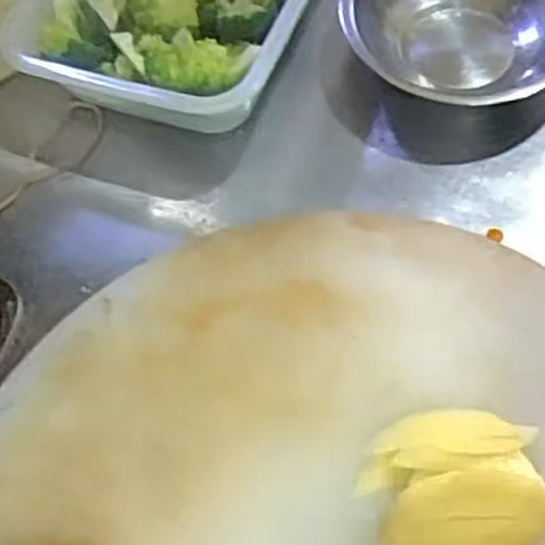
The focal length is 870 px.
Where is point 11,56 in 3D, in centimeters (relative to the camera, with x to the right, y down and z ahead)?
(-16.8, -14.0, 56.6)

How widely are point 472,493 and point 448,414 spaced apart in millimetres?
43

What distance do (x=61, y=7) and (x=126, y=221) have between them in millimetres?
161

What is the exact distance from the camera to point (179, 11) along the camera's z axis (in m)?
0.59

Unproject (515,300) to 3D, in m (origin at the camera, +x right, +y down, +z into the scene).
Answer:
(0.138, 0.016, 0.486)

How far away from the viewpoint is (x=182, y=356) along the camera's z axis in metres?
0.50

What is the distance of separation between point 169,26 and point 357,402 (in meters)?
0.28

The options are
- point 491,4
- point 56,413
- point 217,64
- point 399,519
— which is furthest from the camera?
point 491,4

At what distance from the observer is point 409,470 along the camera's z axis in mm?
455

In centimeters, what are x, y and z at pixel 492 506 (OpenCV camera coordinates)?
(11.0, 11.6, 43.8)

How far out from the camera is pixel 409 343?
490 mm

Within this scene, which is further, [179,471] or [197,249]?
[197,249]

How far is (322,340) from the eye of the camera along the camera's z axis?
0.50 metres

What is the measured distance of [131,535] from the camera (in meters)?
0.45

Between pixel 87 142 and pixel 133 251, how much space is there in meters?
0.10

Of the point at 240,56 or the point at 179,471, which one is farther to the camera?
the point at 240,56

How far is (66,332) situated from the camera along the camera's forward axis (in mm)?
511

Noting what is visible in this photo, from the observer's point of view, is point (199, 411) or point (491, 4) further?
point (491, 4)

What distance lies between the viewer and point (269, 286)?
51.1cm

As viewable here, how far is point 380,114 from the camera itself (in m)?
0.60

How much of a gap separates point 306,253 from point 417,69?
17.2cm

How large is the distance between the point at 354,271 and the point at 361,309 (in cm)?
2.3

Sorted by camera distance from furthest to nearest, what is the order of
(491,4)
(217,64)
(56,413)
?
(491,4) → (217,64) → (56,413)
